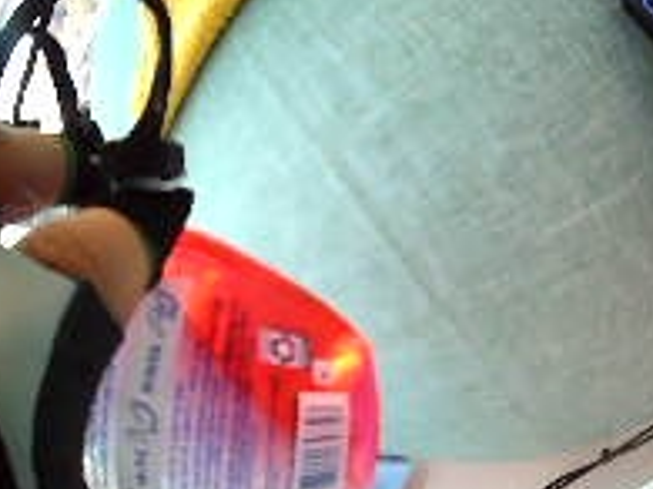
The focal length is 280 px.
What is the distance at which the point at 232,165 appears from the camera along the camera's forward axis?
16.3 cm

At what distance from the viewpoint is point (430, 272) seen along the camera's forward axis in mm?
119

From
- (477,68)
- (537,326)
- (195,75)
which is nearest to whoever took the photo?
(477,68)

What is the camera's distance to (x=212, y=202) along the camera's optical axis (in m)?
0.188

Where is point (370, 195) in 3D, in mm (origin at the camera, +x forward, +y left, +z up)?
(121, -19, 22)

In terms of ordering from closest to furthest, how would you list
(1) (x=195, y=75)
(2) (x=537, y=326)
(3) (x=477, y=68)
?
1. (3) (x=477, y=68)
2. (2) (x=537, y=326)
3. (1) (x=195, y=75)

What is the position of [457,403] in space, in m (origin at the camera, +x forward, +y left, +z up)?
(0.142, -0.077, -0.103)

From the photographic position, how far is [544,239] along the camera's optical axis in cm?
8.8

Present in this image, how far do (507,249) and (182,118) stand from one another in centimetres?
23.0

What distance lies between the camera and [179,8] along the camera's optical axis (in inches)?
4.95

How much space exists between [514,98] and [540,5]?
0.146 ft

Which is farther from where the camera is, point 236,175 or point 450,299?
point 236,175

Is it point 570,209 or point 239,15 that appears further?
point 239,15

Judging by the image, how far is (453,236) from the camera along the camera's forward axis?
0.108 m

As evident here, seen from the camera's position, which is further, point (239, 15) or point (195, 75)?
point (195, 75)

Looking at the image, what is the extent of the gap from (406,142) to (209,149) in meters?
0.136

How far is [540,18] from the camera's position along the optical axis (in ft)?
0.182

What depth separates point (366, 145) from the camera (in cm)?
11.4

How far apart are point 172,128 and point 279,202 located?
0.444 ft

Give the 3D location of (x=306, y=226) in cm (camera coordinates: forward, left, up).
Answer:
(14.7, 1.1, 1.0)

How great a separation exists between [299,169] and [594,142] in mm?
136

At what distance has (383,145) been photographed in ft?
0.360

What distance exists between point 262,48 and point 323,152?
72 millimetres
